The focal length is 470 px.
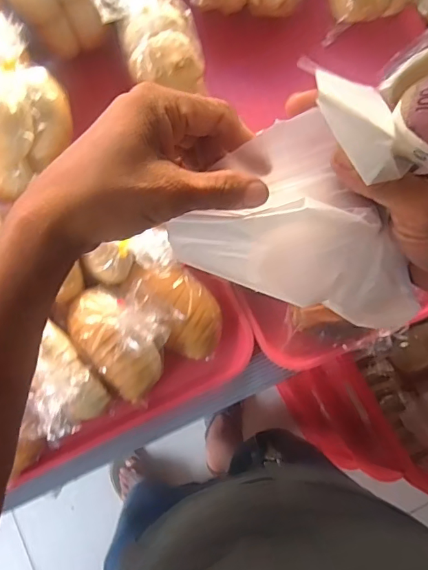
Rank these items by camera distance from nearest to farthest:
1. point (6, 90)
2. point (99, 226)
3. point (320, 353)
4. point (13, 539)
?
1. point (99, 226)
2. point (6, 90)
3. point (320, 353)
4. point (13, 539)

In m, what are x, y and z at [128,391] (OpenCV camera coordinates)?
(-0.098, 0.123, 0.527)

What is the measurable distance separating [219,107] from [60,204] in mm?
104

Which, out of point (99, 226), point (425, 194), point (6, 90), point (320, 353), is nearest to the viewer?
point (99, 226)

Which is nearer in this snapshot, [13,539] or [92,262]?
[92,262]

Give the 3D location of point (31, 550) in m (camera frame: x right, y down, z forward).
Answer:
(-0.479, 0.697, 1.156)

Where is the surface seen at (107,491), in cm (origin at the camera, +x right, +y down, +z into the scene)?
(-28.2, 54.8, 119.6)

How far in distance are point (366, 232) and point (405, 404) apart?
780 millimetres

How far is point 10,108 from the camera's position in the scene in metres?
0.47

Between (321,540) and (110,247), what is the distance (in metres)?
0.36

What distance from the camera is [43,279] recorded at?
24.6cm

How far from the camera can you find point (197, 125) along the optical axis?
26.4 centimetres

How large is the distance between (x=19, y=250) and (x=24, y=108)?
318mm

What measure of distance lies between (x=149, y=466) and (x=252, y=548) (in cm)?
101.6

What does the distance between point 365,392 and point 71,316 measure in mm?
546

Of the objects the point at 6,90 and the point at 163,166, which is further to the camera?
the point at 6,90

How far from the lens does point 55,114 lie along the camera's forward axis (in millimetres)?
503

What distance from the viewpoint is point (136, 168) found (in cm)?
24.1

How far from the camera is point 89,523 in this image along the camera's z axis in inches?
46.66

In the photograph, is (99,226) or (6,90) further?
(6,90)

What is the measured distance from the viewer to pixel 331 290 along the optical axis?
32.4 cm

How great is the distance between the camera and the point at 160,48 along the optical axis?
21.04 inches

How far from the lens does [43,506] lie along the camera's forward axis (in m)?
1.17
